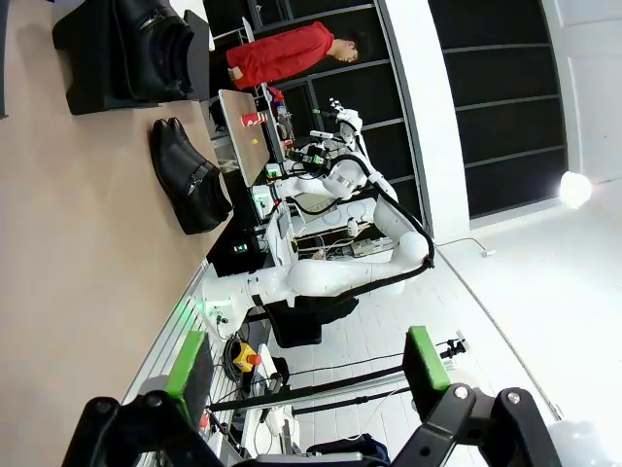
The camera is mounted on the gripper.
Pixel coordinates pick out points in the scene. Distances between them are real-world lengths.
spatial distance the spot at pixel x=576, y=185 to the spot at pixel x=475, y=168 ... 1.5 m.
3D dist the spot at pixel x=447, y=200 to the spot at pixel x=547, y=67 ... 2.5 m.
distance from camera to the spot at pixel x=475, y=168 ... 4.4 m.
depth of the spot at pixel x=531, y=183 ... 4.4 m.
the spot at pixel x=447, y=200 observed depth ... 4.6 m.
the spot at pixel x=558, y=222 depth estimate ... 4.0 m.
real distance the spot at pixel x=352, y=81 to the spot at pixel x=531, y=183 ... 3.0 m.
